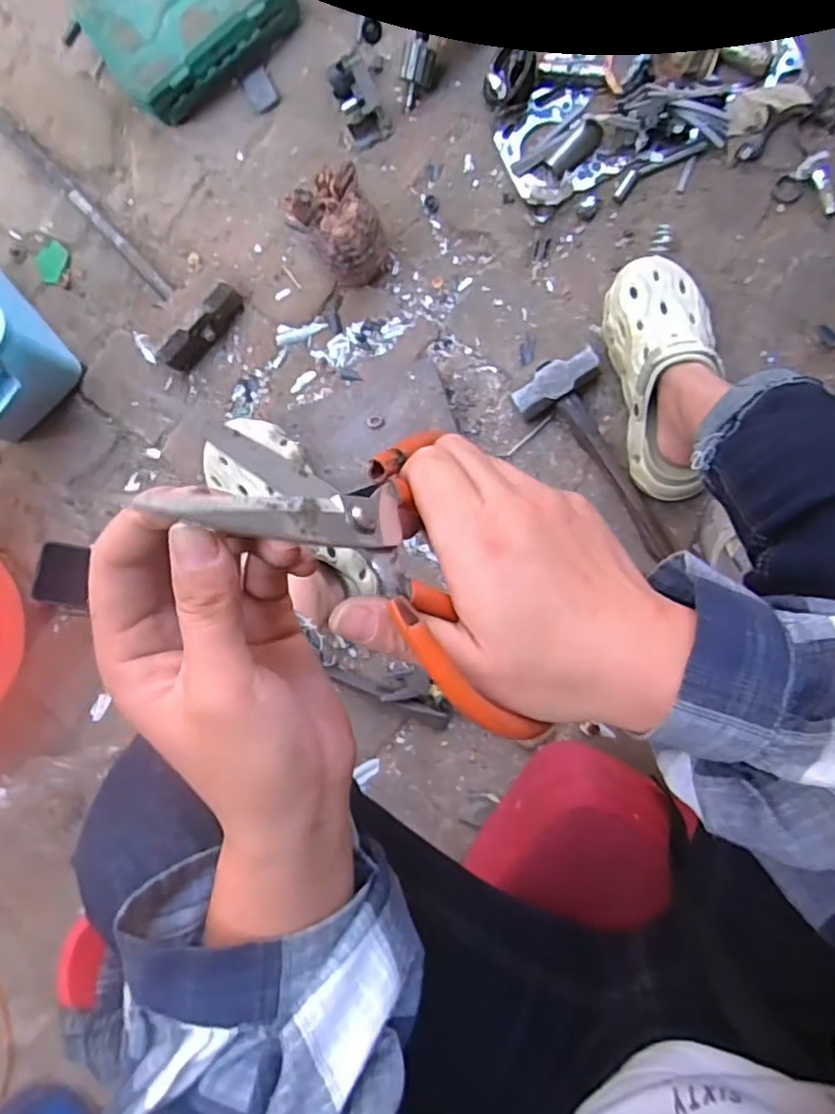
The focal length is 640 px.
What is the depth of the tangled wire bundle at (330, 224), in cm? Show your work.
Edges: (315, 174), (370, 284)
Physical size ≈ 13.9 cm
Size in the image = √((370 − 315)² + (284 − 174)²) = 123 px
Depth = focal length × physical size ÷ size in the image = 640 × 13.9 ÷ 123 = 72.3 cm
